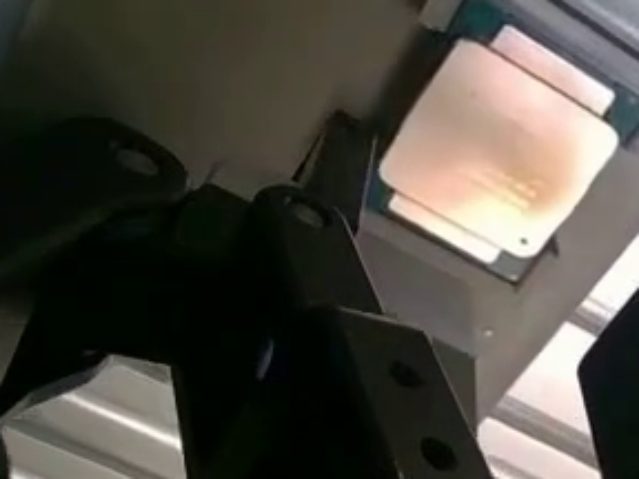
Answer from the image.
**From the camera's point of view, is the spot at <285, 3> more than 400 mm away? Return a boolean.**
False

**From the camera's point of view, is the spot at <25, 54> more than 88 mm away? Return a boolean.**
True

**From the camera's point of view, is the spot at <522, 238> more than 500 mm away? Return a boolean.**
False

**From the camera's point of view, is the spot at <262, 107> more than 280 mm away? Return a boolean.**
False

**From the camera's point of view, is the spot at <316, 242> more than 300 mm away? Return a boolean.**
False

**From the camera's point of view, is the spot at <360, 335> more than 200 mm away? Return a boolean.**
False

